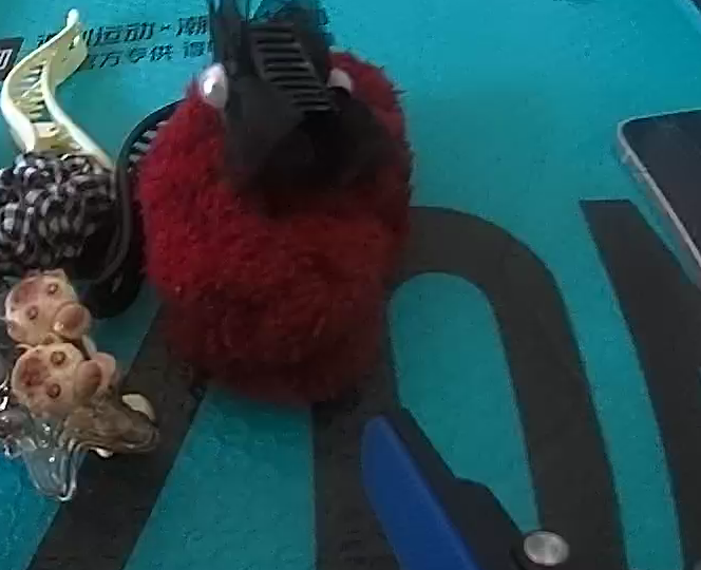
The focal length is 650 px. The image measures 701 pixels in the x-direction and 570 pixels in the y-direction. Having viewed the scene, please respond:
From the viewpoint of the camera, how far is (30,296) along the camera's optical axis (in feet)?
0.464

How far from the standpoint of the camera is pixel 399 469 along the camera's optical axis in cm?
9.9

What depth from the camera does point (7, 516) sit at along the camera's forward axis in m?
0.149

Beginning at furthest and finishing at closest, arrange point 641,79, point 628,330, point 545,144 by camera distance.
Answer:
point 641,79 > point 545,144 > point 628,330

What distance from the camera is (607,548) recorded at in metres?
0.158

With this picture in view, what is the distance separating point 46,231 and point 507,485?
0.480 ft

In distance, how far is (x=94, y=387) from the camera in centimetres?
13.6

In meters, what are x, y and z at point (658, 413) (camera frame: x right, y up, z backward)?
(0.098, -0.039, -0.182)

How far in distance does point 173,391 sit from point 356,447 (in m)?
0.053

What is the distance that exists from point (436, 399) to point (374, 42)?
0.166m

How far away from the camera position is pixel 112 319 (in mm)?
187

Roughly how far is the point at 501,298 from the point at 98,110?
0.560 ft

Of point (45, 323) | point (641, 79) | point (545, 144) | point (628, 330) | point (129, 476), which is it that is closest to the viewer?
point (45, 323)

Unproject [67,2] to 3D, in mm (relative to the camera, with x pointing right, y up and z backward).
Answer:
(-141, 149, -291)

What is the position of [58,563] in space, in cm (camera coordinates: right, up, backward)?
(-7.0, -7.4, -14.4)

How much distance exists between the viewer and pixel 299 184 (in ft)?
0.510

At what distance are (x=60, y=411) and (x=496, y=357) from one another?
0.123 m

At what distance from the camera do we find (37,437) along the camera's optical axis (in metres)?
0.137

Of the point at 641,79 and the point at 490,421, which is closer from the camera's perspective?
the point at 490,421

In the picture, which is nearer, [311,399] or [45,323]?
[45,323]

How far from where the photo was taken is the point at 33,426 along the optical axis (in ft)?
0.449

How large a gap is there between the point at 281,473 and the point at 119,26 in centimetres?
22.4

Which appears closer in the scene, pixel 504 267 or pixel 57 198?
pixel 57 198
